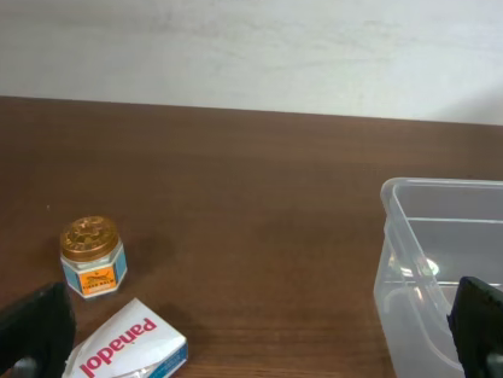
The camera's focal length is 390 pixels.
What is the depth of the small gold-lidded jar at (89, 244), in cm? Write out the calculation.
True span ~ 5.8 cm
Edge pixels: (83, 217), (102, 293)
Apparent span = sqrt((102 - 83)**2 + (293 - 217)**2) = 78 px
Depth = focal length * true span / apparent span = 390 * 5.8 / 78 = 29.0 cm
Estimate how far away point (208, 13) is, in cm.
56.2
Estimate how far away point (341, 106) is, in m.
0.63
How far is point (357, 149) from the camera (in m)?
0.54
